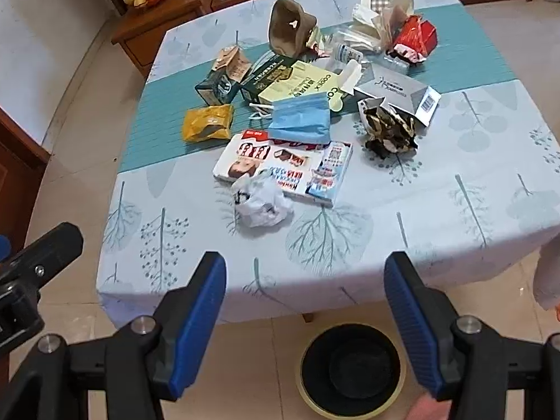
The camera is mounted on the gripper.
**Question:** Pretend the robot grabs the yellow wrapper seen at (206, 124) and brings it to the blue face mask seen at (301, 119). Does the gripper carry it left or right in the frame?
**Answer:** right

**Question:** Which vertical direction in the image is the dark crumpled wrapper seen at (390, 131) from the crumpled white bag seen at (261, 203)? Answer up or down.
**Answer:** up

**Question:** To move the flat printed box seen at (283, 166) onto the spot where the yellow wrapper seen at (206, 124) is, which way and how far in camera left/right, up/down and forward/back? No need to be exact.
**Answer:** 12 centimetres to the left, 6 centimetres up and 5 centimetres forward

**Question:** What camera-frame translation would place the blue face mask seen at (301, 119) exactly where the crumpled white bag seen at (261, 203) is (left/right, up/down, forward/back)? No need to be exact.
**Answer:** 4 centimetres to the left, 10 centimetres down and 5 centimetres back

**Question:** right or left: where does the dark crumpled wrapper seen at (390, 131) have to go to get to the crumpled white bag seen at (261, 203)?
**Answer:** left

